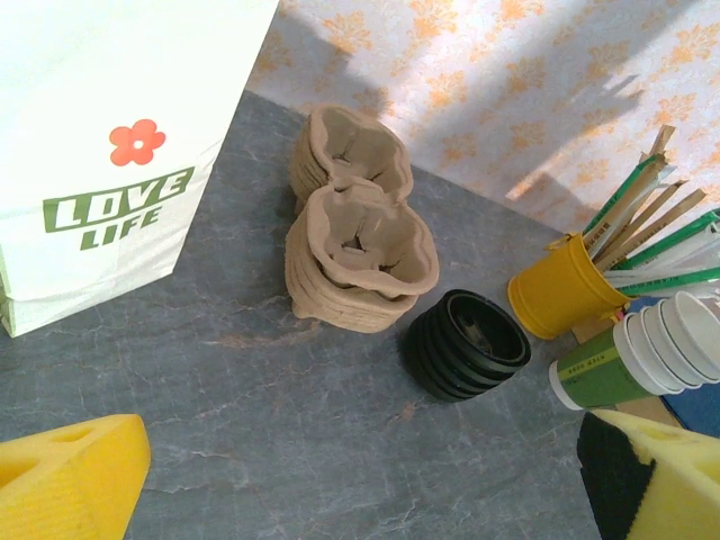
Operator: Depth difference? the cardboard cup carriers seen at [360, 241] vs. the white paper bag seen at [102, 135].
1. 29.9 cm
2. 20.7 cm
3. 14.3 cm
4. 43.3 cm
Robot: 2. 20.7 cm
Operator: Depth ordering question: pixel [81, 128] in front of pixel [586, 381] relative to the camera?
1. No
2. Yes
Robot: 2. Yes
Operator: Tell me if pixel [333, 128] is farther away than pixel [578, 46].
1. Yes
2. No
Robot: 2. No
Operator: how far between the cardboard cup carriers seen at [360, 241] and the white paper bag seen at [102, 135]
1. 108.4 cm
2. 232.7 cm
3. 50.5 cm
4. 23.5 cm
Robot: 4. 23.5 cm
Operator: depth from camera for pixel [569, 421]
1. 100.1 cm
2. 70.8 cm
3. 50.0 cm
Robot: 3. 50.0 cm
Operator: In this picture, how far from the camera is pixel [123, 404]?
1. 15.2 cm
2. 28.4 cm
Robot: 2. 28.4 cm
